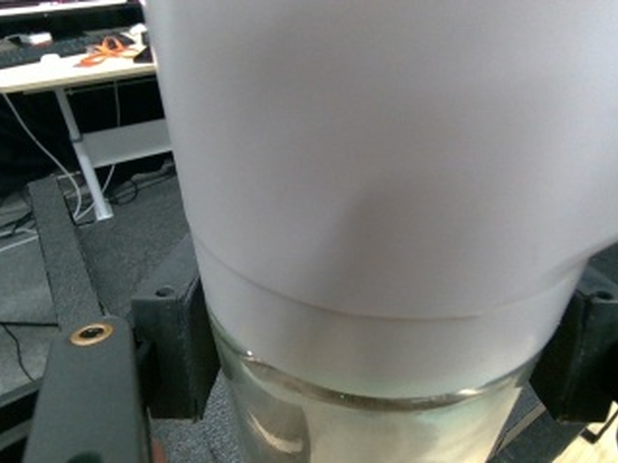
Query: Can you tell me which is farther away, the spot at (248, 101) or the spot at (6, 132)?
Result: The spot at (6, 132) is the more distant one.
Query: Can you tell me which is farther away, the spot at (265, 371) or the spot at (122, 31)?
Result: The spot at (122, 31) is the more distant one.
Query: Can you tell me which is farther away, the spot at (138, 141) or the spot at (597, 406)?
Result: The spot at (138, 141) is the more distant one.
Query: does the camera sit more than 4m from the spot at (53, 122)
Write 1 for yes and 0 for no.
Result: 0
Query: The spot at (265, 371) to the spot at (6, 132), how far?
Result: Somewhere around 2.14m.
